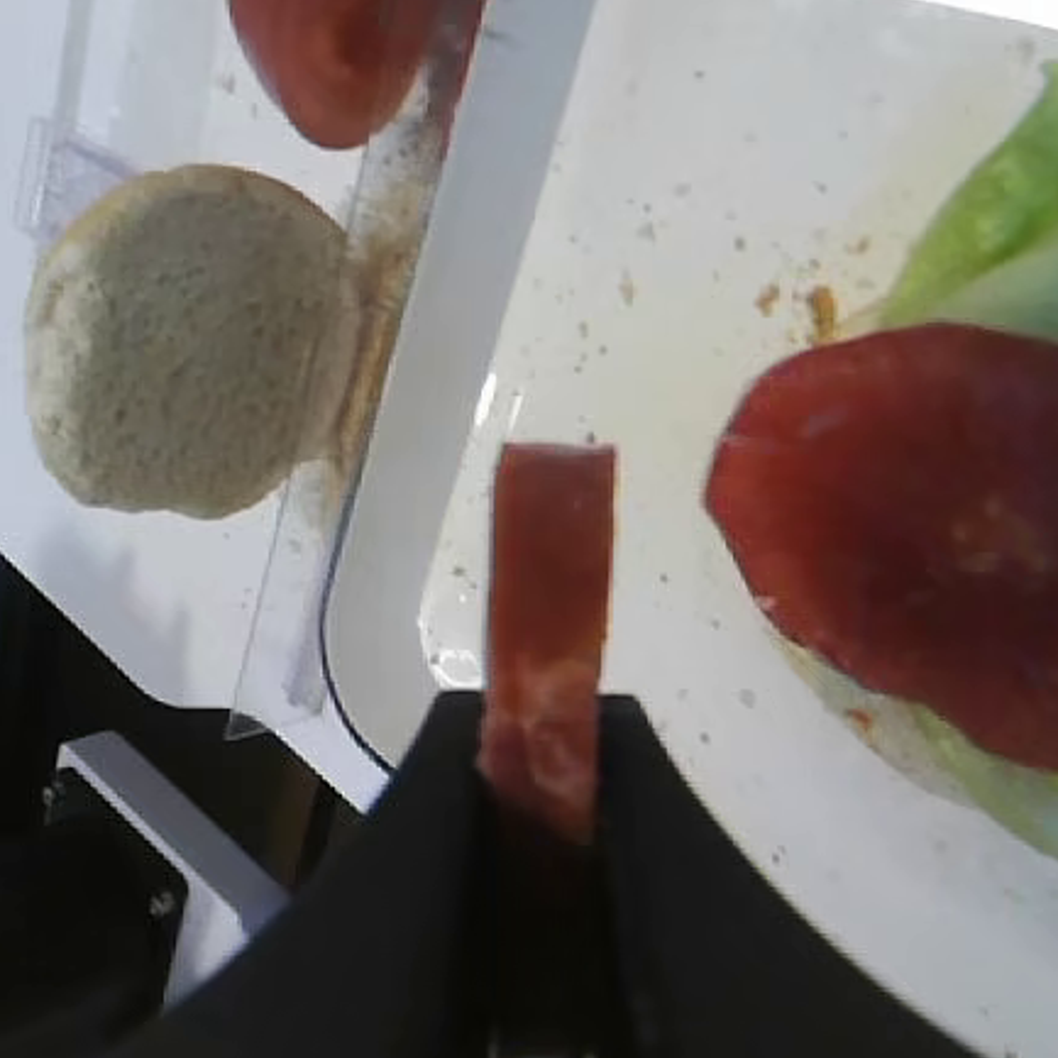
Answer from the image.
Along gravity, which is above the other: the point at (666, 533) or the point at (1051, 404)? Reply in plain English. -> The point at (1051, 404) is higher.
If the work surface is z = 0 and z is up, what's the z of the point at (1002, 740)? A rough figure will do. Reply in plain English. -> Its height is 28 mm.
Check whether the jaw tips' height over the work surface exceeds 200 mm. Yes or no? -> No
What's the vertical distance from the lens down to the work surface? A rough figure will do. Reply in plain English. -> It's 214 mm up.
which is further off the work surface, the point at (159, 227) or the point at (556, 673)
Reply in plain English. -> The point at (556, 673) is higher.
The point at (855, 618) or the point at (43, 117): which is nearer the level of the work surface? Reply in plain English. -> The point at (43, 117) is lower.
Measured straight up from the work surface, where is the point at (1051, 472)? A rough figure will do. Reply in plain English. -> It's 34 mm up.
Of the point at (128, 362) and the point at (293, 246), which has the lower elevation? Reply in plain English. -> It's the point at (293, 246).
